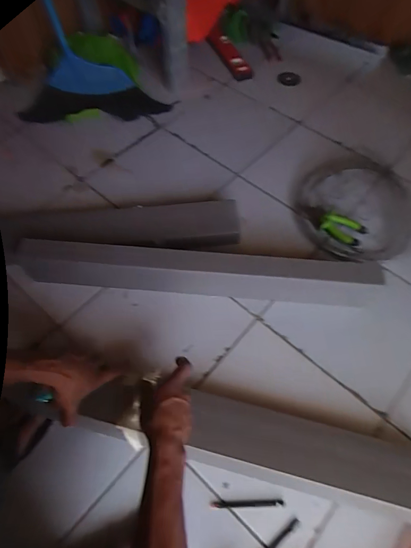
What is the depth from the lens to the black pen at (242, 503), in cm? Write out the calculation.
Edges: (210, 504), (284, 503)
Physical size across the line of sight ≈ 12.4 cm
Size in the image = √((284 − 210)² + (504 − 503)²) = 74 px
Focal length ≈ 340 px
Distance = focal length × physical size ÷ size in the image = 340 × 12.4 ÷ 74 = 57.0 cm
